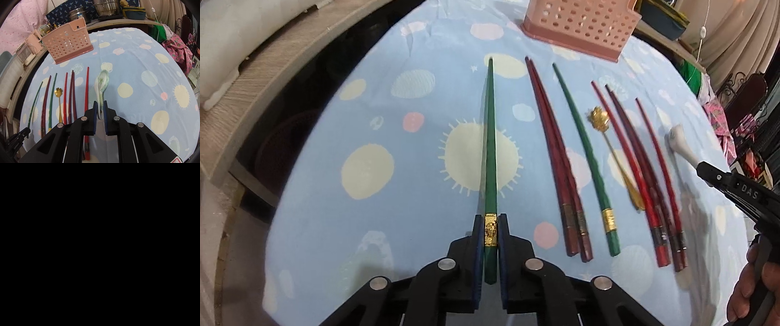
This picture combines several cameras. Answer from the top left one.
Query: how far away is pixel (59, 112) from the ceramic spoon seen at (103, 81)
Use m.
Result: 0.134 meters
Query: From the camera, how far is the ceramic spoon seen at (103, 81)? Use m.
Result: I'd say 0.151 meters.
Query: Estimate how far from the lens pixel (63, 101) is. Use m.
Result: I'd estimate 0.186 meters.
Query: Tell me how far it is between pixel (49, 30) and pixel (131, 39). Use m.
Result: Roughly 1.220 meters in a straight line.
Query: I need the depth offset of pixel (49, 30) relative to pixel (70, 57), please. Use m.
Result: 0.486 meters more distance.
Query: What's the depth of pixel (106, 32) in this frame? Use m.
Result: 0.397 meters or so.
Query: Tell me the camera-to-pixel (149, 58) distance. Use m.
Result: Looks like 0.196 meters.
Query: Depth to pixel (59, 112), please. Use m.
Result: About 0.169 meters.
